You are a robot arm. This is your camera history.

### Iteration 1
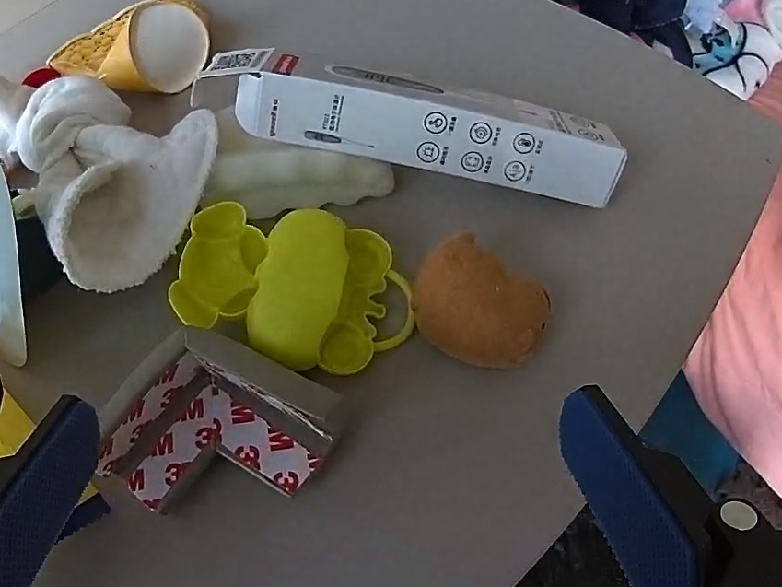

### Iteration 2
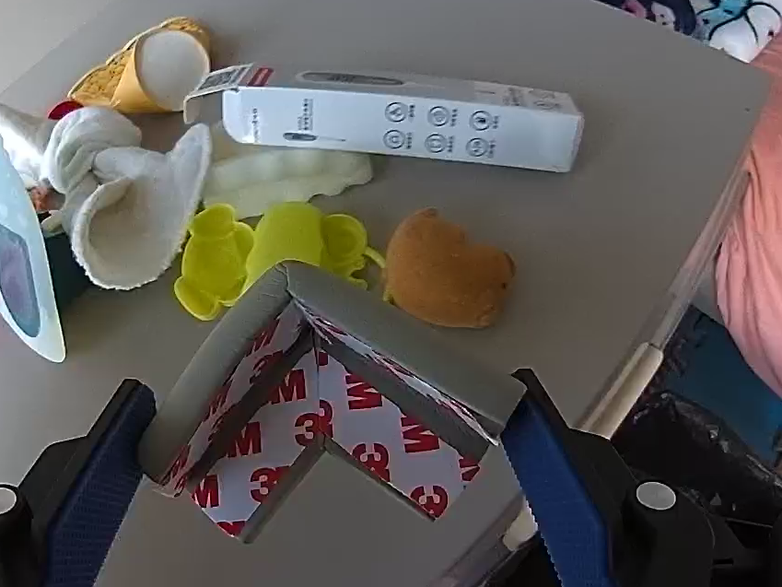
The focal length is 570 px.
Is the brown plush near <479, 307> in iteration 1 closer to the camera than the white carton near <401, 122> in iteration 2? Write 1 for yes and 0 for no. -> 1
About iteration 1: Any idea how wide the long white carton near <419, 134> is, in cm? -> 3.2cm
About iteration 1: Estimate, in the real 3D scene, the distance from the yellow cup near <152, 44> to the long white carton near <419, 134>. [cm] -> 16.3cm
